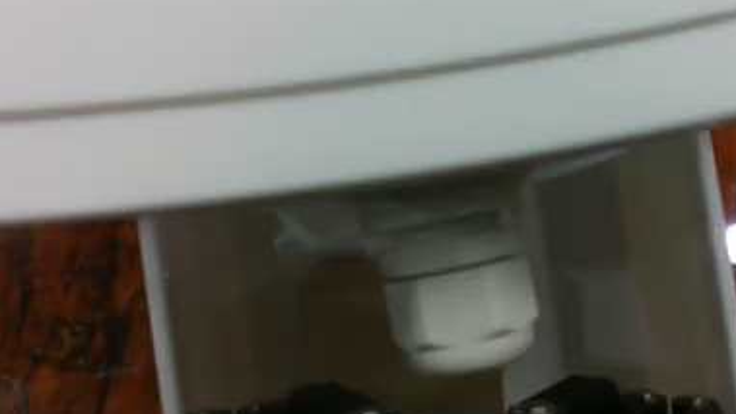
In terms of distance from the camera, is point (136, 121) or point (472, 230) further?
point (472, 230)

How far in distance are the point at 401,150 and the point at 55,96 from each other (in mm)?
49

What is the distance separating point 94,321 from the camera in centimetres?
33.3

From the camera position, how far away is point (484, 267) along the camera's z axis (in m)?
0.15

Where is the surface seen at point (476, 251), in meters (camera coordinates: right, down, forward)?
(0.019, 0.008, 0.154)

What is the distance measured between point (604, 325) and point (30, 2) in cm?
24.0

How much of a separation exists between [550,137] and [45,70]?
0.07m

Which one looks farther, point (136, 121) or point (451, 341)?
point (451, 341)

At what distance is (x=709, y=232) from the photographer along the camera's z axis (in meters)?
0.23

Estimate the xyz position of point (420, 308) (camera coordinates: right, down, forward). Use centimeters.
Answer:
(0.9, 1.8, 15.6)

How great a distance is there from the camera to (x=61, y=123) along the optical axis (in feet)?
0.43

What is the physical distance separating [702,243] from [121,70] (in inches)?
6.81

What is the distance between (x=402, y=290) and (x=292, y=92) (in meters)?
0.05

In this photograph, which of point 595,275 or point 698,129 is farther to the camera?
point 595,275

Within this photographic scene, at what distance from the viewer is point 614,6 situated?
0.13 meters

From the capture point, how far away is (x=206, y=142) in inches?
5.11

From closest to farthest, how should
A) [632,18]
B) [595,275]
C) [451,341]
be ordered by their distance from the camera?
[632,18]
[451,341]
[595,275]

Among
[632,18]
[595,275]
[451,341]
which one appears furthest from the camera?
[595,275]

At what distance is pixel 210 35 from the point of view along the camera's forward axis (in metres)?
0.13

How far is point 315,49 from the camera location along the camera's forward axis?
5.07 inches

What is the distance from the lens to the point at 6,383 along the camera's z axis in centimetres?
33.5

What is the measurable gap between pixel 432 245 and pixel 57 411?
0.739 ft

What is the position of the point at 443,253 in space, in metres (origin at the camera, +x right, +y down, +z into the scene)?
(0.013, 0.008, 0.154)
